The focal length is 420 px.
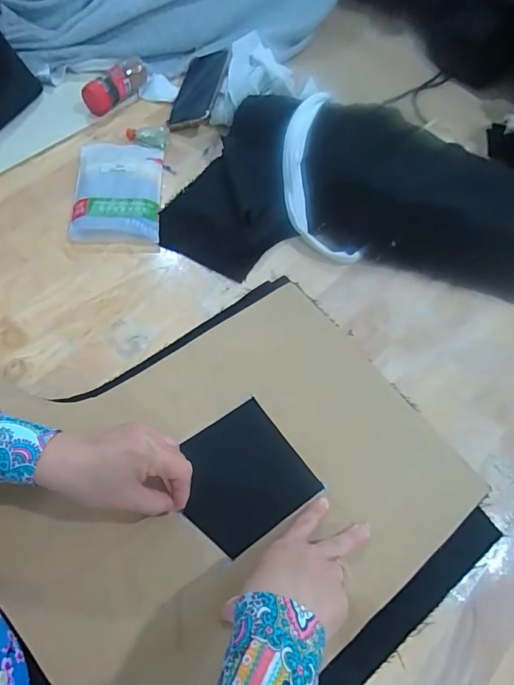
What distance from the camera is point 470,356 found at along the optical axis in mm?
505

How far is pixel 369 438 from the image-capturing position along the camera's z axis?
17.10 inches

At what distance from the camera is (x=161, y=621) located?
322 millimetres

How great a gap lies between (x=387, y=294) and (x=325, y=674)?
15.90 inches

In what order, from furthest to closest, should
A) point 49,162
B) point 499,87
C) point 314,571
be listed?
point 499,87
point 49,162
point 314,571

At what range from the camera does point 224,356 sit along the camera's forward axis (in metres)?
0.456

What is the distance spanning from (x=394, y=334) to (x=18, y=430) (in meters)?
0.406

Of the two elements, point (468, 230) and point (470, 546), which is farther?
point (468, 230)

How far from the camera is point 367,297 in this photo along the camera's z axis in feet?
1.743

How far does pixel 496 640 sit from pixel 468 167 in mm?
520

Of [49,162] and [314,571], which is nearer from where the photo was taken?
[314,571]

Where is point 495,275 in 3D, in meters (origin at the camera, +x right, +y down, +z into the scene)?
(0.284, -0.077, 0.543)

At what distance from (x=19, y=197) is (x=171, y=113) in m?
0.258

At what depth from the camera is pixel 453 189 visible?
55.5 cm

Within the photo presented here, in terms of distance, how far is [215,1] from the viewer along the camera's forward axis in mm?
726

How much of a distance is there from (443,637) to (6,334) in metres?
0.527

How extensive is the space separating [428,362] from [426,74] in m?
0.559

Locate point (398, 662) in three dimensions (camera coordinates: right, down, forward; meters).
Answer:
(0.118, 0.271, 0.337)

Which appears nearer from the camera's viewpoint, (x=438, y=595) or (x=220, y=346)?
(x=438, y=595)

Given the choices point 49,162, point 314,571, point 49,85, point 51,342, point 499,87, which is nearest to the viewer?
point 314,571

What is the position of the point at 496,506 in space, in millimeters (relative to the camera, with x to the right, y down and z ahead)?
(232, 163, 415)

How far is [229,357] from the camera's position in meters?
0.456

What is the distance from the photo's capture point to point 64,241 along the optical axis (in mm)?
529
